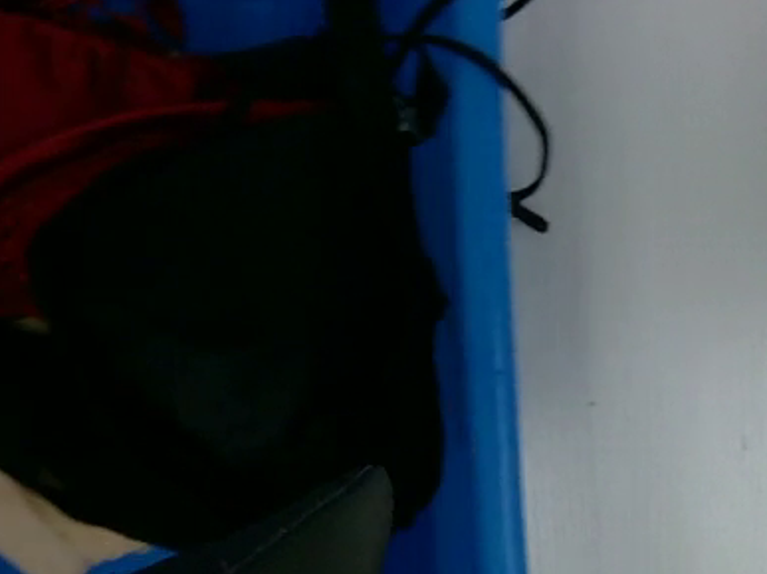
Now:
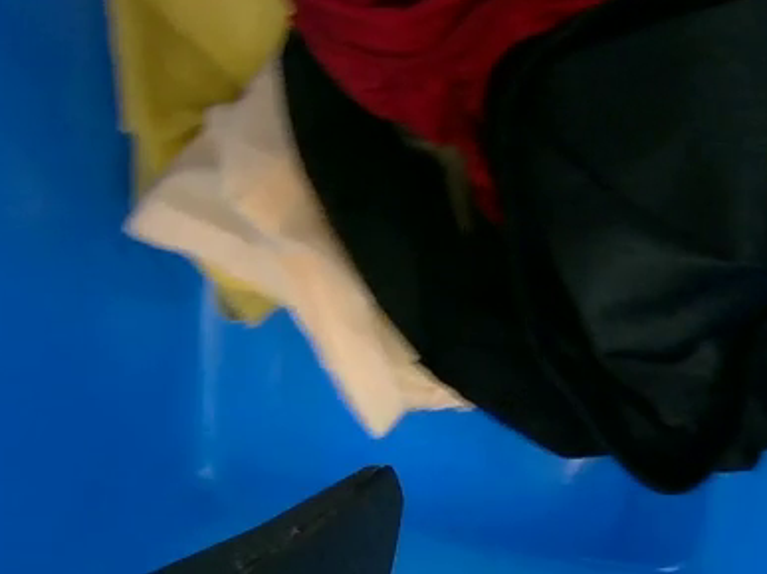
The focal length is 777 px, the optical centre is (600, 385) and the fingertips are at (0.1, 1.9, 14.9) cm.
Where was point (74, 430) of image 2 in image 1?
out of view
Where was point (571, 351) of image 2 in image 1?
[191, 462]
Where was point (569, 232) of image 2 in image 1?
[137, 356]
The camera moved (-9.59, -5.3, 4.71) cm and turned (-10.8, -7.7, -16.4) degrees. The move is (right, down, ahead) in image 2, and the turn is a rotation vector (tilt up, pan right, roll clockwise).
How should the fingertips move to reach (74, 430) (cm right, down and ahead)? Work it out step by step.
Match in image 1: out of view, so can't triangulate
Depth ≈ 27.1 cm
Right of the camera ≈ -18.6 cm
Down from the camera ≈ 1.6 cm
From the fingertips = (right, down, depth) - fingertips = (-18.6, 1.6, 27.1) - (0.1, 1.9, 14.9) = (-18.7, -0.3, 12.2) cm
Between the fingers? no
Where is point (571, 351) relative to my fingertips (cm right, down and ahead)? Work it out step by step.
Match in image 1: (191, 462)
Lens distortion: small
With the camera's turn undone = (191, 462) rotated by (10.8, 7.7, 16.4) degrees = (327, 218)
Disparity in x = 327 - 571 = -244 px
Pixels from centre = 327 - 600 = -273 px
Depth = (focal length · move right - pixels from centre · move ahead) / disparity = (777 · (-9.59) - (-273) · 4.71) / (-244) = (-7451.43 - (-1285.83)) / (-244) = -6165.6 / (-244) = 25.3 cm
Right of the camera = (x - centre x) · depth / focal length = (571 - 600) · 25.3 / 777 = -0.9 cm
Down from the camera = (y - centre y) · depth / focal length = (351 - 385) · 25.3 / 777 = -1.1 cm
From the fingertips = (right, down, depth) - fingertips = (-0.9, -1.1, 25.3) - (0.1, 1.9, 14.9) = (-1.0, -3.0, 10.4) cm
Between the fingers? no
